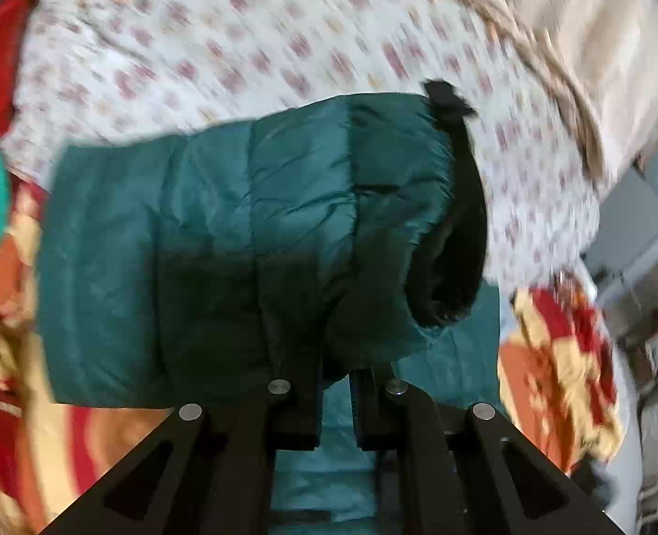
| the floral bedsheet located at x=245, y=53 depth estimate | 299 mm |
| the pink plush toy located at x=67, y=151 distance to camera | Can't see any pink plush toy |
